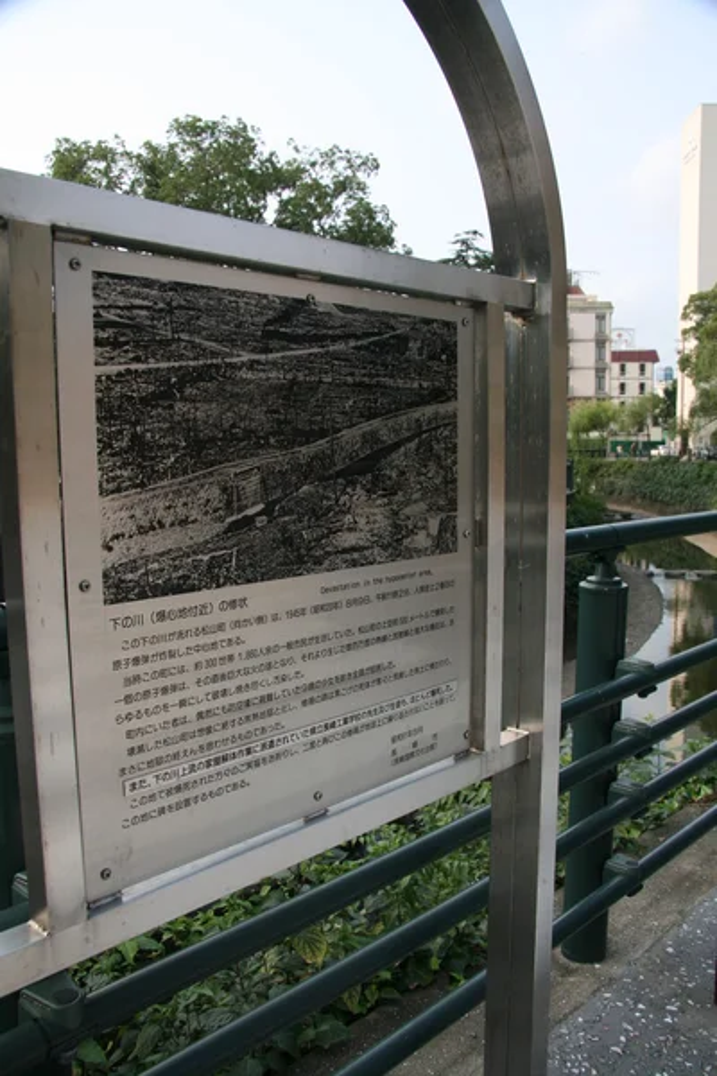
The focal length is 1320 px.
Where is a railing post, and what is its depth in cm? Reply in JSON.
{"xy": [588, 739], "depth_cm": 295.3}
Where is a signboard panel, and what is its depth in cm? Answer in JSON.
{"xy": [255, 546], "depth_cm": 190.7}
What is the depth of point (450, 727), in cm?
218.2
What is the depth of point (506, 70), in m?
2.12
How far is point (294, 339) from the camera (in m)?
1.93
